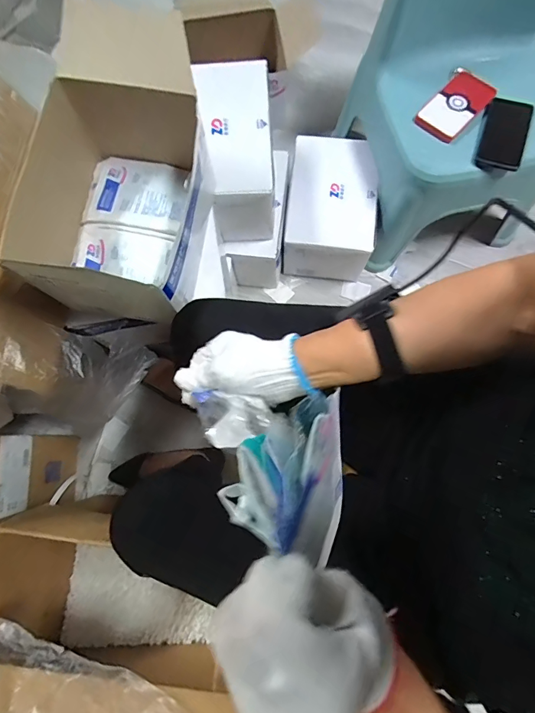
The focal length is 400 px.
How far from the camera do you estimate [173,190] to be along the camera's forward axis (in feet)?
2.185

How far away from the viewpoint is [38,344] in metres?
0.548

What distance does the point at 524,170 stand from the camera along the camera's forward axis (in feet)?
2.490

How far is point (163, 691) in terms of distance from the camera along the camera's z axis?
0.467m

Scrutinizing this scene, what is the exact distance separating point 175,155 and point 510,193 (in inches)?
26.49

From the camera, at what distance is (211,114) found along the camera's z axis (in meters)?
0.724

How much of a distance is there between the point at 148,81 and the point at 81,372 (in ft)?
1.314

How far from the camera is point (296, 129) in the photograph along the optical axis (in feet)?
3.939

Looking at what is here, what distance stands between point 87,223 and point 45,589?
693 millimetres

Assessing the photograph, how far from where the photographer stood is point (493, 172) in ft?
2.465

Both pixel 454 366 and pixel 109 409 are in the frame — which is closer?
pixel 454 366

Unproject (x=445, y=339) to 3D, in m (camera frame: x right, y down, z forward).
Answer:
(0.154, -0.015, 0.346)

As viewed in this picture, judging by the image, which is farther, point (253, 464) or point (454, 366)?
point (454, 366)

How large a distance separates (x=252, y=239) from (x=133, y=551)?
0.643 meters

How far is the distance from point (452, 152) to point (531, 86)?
0.511 m

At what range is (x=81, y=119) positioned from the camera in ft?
1.949

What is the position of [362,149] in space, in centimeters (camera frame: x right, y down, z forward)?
(21.7, -47.2, 90.9)

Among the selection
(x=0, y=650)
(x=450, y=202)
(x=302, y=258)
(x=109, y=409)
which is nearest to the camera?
(x=0, y=650)

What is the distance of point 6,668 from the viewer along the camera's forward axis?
493 mm

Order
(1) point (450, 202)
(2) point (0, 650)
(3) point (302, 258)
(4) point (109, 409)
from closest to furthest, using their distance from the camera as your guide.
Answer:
(2) point (0, 650)
(4) point (109, 409)
(1) point (450, 202)
(3) point (302, 258)

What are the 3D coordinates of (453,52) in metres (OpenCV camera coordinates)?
(0.383, -0.624, 0.821)

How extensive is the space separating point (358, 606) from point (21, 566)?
31.49 inches

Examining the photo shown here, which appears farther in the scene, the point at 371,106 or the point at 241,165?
the point at 371,106
